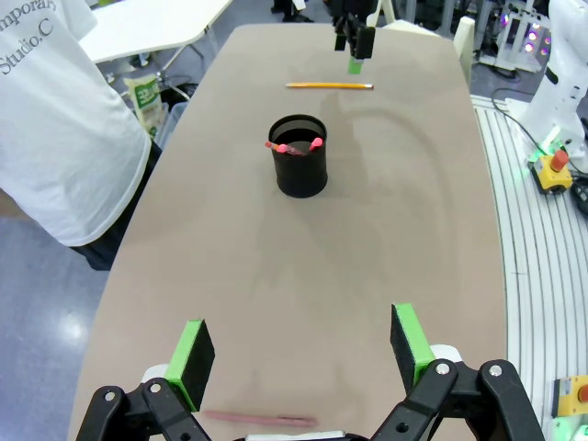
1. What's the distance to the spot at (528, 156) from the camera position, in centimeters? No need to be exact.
69 cm.
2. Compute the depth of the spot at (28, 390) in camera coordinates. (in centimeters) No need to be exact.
123 cm.
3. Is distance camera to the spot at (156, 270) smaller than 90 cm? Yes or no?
Yes.
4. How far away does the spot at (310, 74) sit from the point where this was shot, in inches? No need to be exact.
27 in.
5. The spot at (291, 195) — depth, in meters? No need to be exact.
0.52 m.
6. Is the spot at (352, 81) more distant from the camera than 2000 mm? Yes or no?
No.
